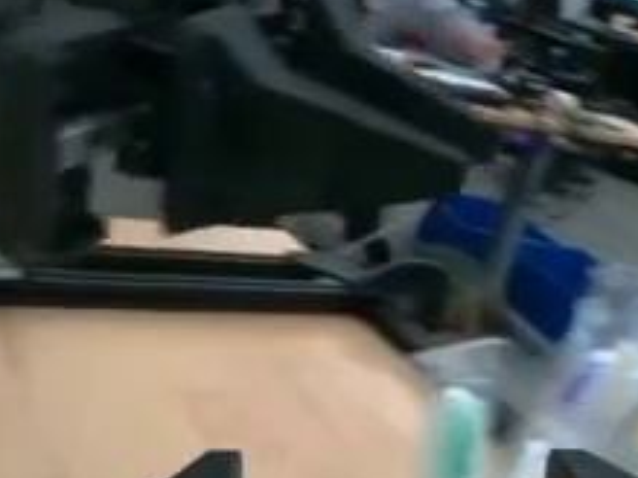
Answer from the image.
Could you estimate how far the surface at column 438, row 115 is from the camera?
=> approx. 290 mm
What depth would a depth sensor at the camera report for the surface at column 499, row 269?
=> approx. 3192 mm
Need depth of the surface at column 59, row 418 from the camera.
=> approx. 523 mm
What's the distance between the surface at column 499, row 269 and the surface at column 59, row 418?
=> approx. 2772 mm
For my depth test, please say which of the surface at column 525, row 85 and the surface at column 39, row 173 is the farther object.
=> the surface at column 525, row 85
